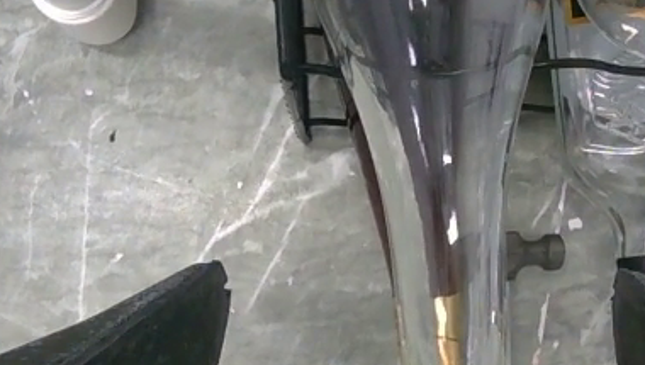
Guess how far the point at <633, 14> is from the lens. Round it. Answer in a sentence.
It's 21 centimetres away.

is the point at <360, 347> behind the point at <109, 342> depth-wise
(Y/N)
Y

From the camera, how far is the point at <12, 248>? Round it. Tell me briefly.
About 35 centimetres.

between the point at <78, 133> and the point at <494, 140> which is further from camera
Tell me briefly.
the point at <78, 133>

